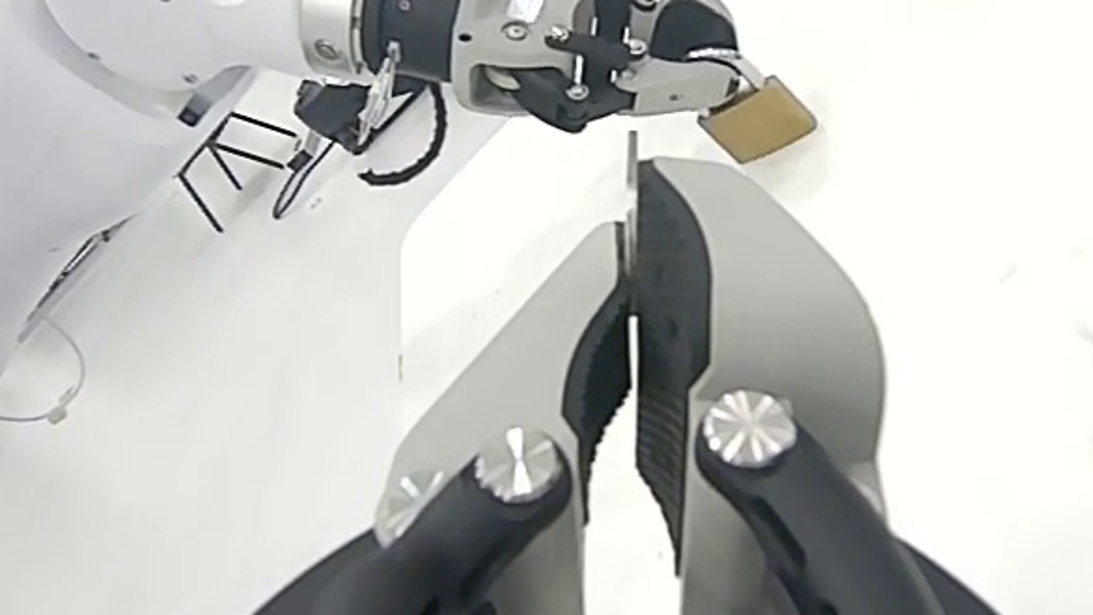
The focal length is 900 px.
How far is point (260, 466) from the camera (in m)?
2.698
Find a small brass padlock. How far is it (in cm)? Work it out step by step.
Position in the image: (761, 118)
Opposite edges: (720, 147), (799, 101)
Size in pixels = √((799 - 720)² + (147 - 101)²) = 91 px
Actual size ≈ 4.2 cm
Distance from the camera = focal length · actual size / size in pixels = 900 · 4.2 / 91 = 41.5 cm
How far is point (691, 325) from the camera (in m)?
0.103
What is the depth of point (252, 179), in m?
4.802
